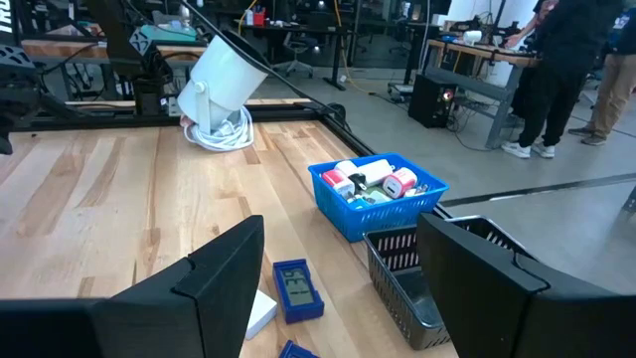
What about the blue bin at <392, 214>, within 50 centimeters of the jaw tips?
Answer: yes
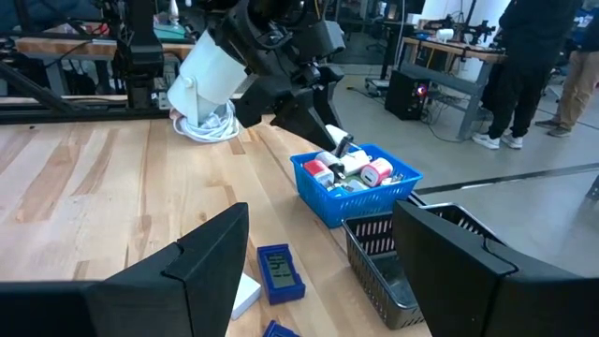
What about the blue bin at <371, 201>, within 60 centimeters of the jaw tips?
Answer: yes
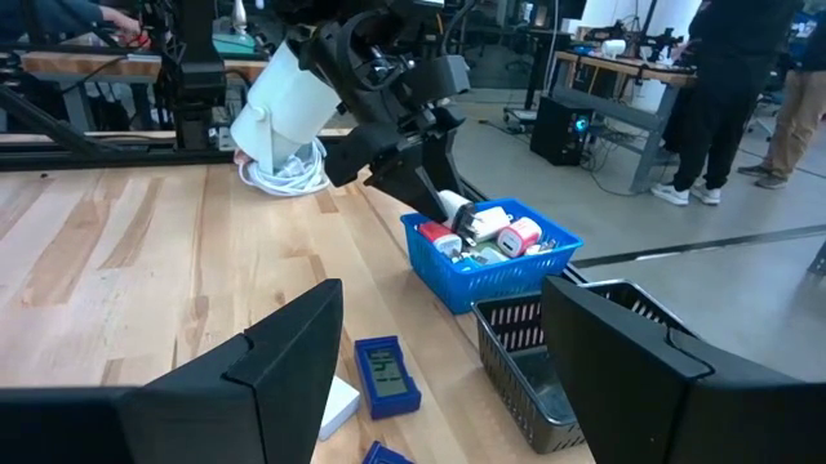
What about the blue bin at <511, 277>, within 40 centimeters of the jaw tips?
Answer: yes
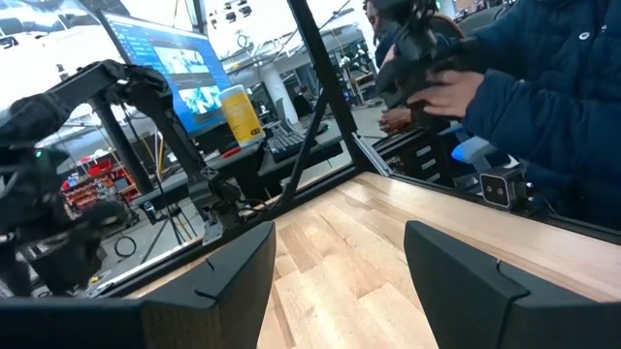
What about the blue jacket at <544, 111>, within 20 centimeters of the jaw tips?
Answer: no
